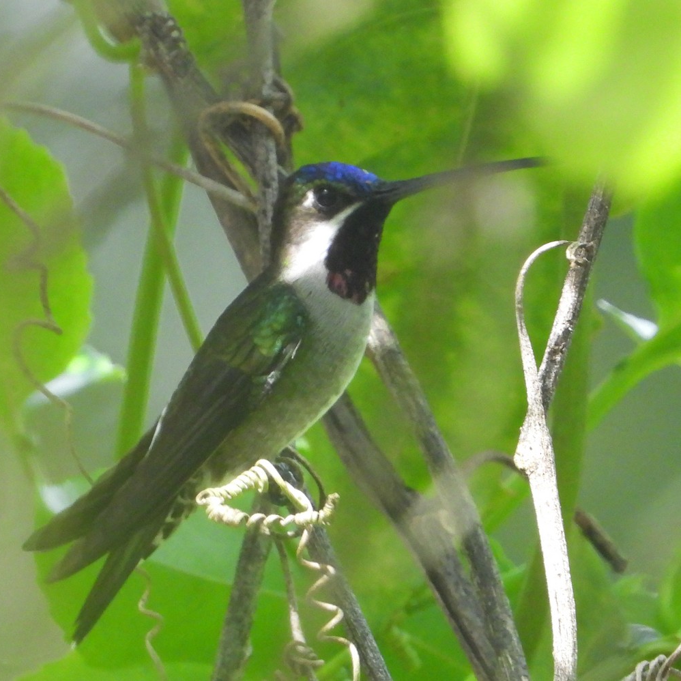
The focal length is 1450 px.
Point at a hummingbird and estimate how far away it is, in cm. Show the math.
Location: (248, 376)
Edges: (72, 638), (518, 159)
Span in the image = √((518 - 72)² + (638 - 159)²) = 654 px
True span ≈ 11.5 cm
Distance = focal length × true span / span in the image = 1450 × 11.5 / 654 = 25.5 cm
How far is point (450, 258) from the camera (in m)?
0.280
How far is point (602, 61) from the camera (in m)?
0.199
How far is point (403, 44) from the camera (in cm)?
28.4
